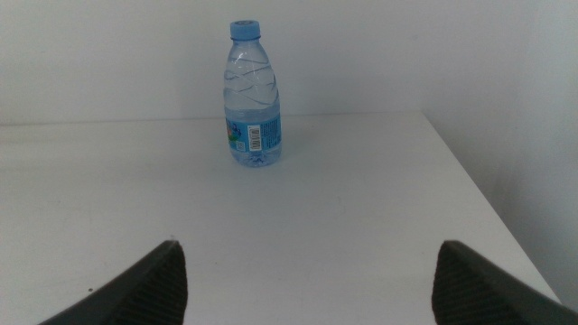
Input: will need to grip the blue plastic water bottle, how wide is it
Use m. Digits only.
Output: 0.063
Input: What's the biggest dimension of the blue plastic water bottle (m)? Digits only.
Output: 0.167
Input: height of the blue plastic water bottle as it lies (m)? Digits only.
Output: 0.163
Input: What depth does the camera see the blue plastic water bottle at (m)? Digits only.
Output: 0.461
